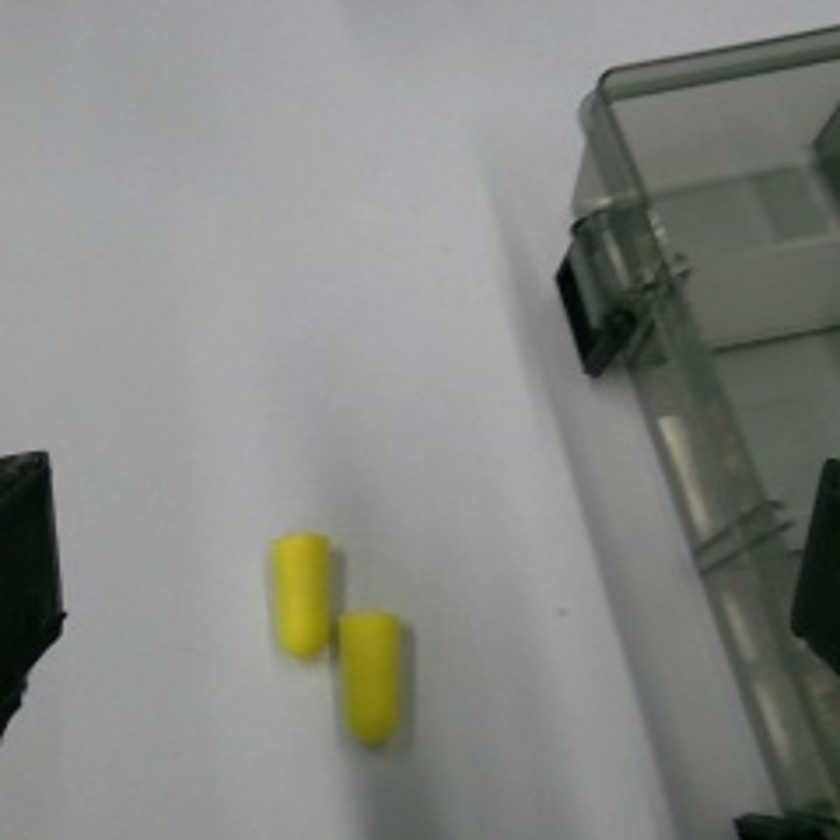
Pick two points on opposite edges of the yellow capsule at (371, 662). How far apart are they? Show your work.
True span: about 2.5 cm
Edge pixels: (371, 614), (371, 743)
Span in pixels = 743 - 614 = 129 px
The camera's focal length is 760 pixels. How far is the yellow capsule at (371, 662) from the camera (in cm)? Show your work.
Depth = focal length * true span / span in pixels = 760 * 2.5 / 129 = 14.7 cm
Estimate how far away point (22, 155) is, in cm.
22.3
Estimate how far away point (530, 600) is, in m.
0.161
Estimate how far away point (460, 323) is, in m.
0.188
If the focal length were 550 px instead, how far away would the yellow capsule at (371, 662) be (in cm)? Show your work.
Depth = focal length * true span / span in pixels = 550 * 2.5 / 129 = 10.7 cm
